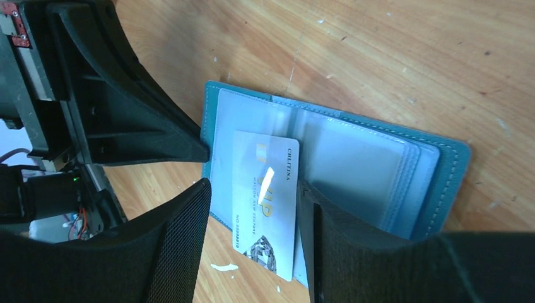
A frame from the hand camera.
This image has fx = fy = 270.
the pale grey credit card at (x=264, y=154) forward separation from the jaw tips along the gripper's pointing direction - 2 cm.
